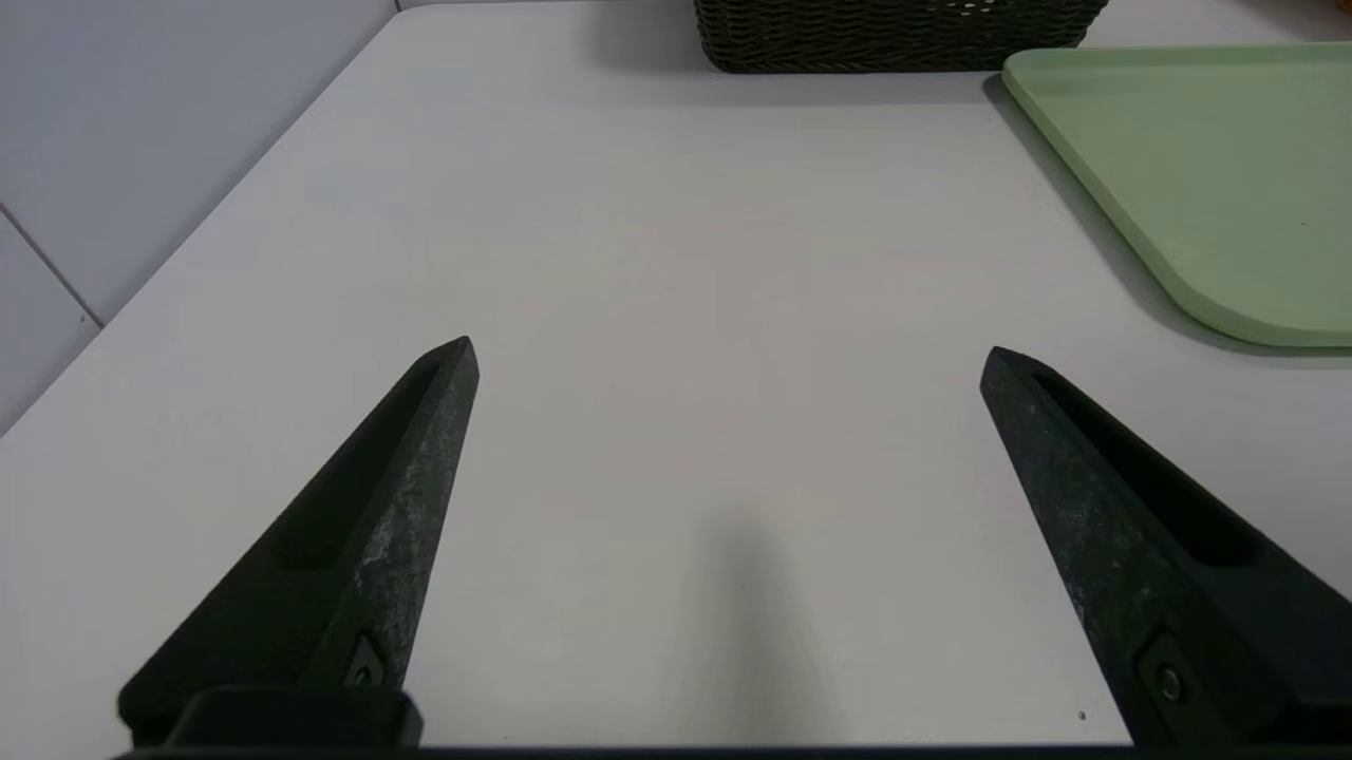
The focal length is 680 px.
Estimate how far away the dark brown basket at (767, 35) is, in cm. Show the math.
True size ~ 23.1 cm
Opposite edges: (701, 36), (1083, 36)
Size in pixels = 1083 - 701 = 382 px
Distance = focal length * true size / size in pixels = 680 * 23.1 / 382 = 41.1 cm
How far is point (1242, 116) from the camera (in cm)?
36.7
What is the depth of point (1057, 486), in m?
0.096
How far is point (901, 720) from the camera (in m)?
0.167
